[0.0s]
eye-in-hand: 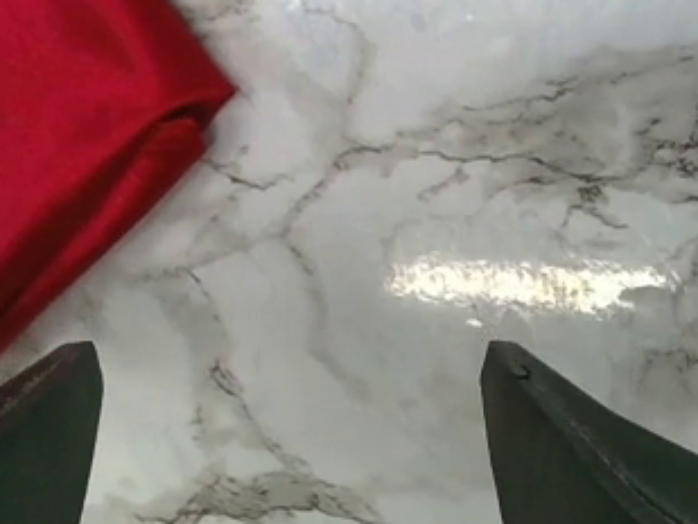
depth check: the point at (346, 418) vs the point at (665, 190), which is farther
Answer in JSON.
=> {"answer": "point at (346, 418)"}
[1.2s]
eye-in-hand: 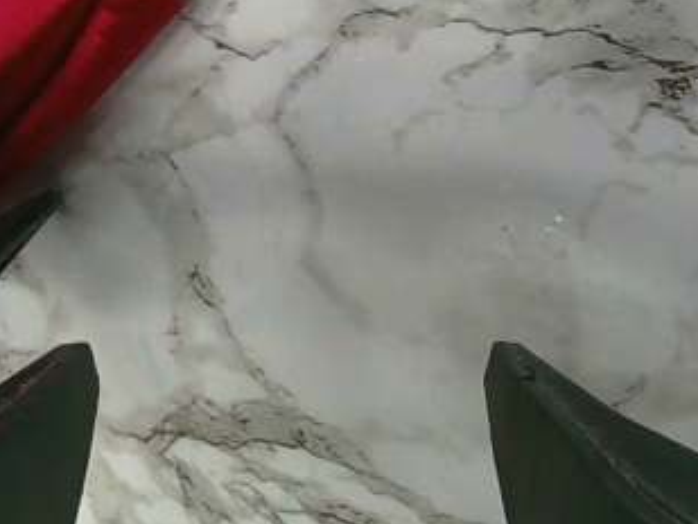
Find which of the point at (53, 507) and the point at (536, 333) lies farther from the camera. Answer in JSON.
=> {"answer": "point at (536, 333)"}
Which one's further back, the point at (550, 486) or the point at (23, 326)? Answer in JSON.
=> {"answer": "point at (23, 326)"}
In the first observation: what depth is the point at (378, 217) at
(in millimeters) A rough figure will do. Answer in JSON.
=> {"answer_mm": 250}
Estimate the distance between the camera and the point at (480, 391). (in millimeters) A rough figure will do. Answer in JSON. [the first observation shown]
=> {"answer_mm": 248}
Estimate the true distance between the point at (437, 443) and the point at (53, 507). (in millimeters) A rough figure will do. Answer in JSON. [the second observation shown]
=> {"answer_mm": 111}
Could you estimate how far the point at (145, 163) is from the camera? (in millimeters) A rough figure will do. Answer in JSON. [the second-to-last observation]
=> {"answer_mm": 263}
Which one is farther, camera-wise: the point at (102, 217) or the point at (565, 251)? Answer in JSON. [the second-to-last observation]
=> {"answer": "point at (102, 217)"}
